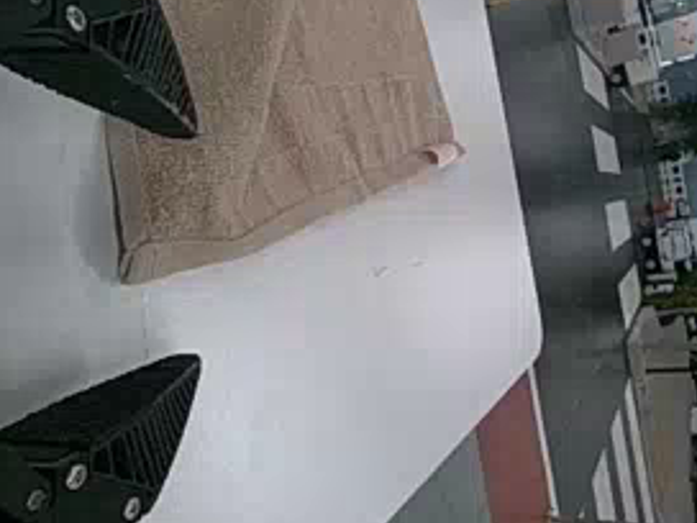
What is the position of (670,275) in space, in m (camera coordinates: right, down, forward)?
(5.012, 0.227, 8.185)

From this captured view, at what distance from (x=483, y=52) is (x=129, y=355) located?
1.614 ft

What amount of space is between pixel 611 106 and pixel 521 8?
448.1 centimetres

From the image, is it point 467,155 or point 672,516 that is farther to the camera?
point 672,516

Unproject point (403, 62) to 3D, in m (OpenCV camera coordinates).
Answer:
(0.041, -0.144, 0.397)

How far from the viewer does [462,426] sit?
1.363 ft

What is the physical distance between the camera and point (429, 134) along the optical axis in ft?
1.37

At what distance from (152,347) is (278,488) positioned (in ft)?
0.30

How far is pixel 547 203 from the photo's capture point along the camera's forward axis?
3973mm

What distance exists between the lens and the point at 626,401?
5460 mm

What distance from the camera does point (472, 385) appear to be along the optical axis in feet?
1.44

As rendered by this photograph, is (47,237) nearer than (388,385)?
Yes

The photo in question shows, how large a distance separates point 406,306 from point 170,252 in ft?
0.64

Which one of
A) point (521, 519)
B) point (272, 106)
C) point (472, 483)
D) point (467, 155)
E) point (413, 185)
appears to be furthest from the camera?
point (521, 519)

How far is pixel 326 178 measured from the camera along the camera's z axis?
0.30m

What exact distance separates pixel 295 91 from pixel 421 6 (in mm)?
226

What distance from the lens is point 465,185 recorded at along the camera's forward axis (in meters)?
0.48

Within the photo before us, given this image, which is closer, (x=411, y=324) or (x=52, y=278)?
(x=52, y=278)

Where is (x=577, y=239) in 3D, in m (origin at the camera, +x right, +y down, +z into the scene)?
(2.014, -0.189, 4.694)

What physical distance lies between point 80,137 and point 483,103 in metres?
0.43

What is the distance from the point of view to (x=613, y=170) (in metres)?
7.09

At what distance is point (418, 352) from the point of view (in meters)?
0.38

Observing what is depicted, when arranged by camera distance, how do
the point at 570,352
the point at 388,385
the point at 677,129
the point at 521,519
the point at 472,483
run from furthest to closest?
the point at 677,129 > the point at 570,352 > the point at 521,519 > the point at 472,483 > the point at 388,385
